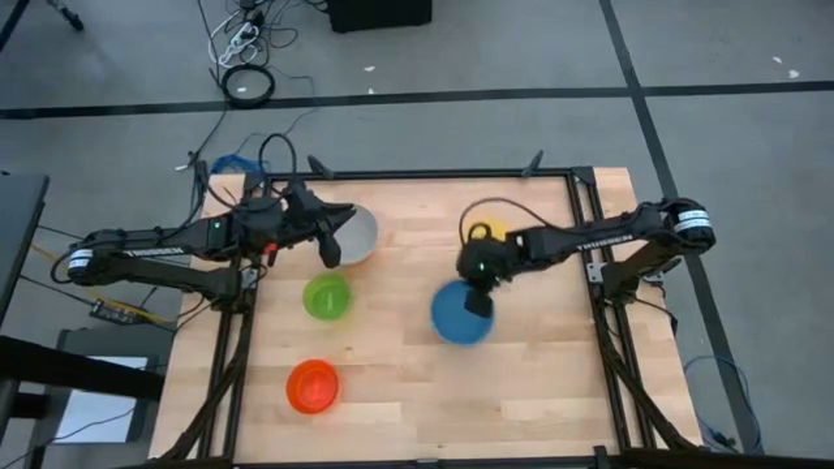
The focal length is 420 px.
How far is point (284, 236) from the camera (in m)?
0.73
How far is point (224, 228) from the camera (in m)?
0.71
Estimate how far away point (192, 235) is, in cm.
69.9
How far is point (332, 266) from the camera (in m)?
0.76
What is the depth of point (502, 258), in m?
0.78
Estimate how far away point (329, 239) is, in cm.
73.8
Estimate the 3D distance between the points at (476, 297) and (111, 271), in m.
0.69
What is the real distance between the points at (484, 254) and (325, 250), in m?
0.29
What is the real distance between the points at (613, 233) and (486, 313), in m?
0.30
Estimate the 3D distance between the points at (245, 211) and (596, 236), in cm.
57.7
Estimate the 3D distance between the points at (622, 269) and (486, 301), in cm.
30.1
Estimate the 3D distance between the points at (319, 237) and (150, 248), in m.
0.28
